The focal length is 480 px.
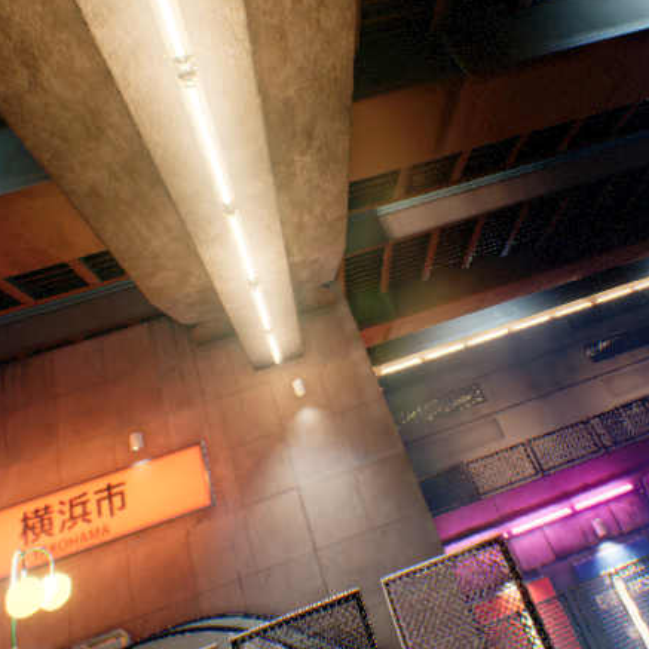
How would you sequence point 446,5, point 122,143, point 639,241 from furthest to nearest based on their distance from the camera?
point 639,241 → point 446,5 → point 122,143

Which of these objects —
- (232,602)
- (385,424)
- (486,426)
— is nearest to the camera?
(232,602)

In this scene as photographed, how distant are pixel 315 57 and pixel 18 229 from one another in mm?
5944

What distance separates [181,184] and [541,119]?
8.05 metres

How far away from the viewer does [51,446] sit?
44.0 ft

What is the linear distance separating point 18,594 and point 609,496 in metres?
17.6

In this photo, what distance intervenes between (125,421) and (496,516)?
12.3 metres

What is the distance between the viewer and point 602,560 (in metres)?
15.9

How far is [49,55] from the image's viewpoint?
485 cm

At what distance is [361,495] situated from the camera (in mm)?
12847

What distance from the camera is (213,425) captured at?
13573mm

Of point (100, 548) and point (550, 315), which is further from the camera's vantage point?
point (550, 315)

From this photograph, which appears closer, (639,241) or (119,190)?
(119,190)

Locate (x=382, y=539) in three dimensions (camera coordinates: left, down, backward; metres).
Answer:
(-1.43, 5.29, -12.45)

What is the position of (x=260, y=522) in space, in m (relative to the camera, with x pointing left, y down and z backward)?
(1.64, 4.96, -12.64)

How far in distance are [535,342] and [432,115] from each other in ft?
118

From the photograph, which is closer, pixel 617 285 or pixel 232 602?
pixel 232 602

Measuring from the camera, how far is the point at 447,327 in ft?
79.4

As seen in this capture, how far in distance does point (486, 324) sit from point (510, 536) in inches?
422

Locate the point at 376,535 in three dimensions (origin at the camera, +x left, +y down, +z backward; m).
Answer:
(-1.29, 5.21, -12.49)

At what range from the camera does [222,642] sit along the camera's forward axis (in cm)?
790

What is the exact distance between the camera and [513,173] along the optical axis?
55.3 ft

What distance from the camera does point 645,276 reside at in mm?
25101
